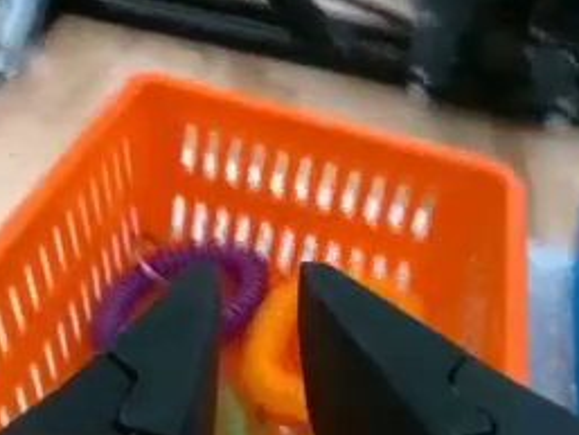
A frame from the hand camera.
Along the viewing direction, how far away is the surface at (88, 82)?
54.6 centimeters.
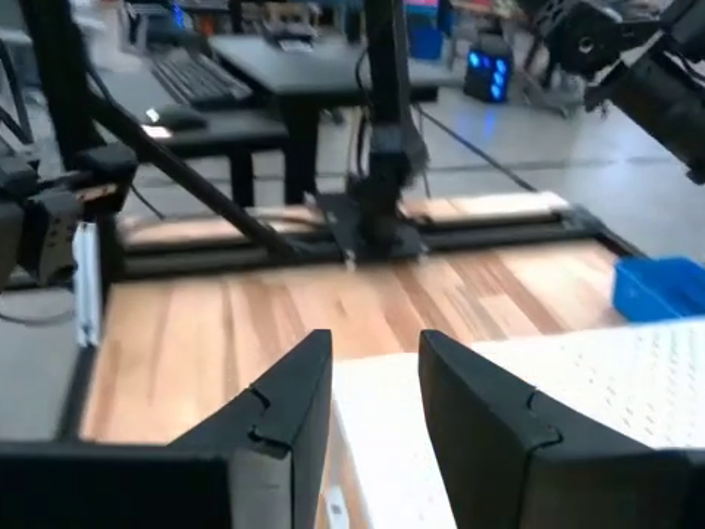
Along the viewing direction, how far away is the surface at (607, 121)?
457.5 centimeters.
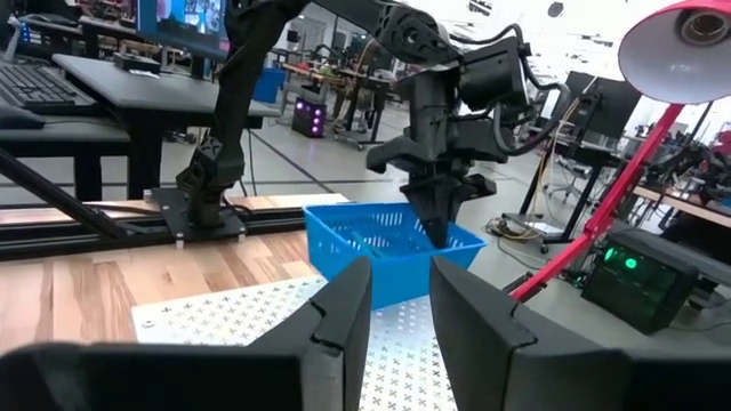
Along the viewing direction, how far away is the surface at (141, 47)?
305.2 centimeters.
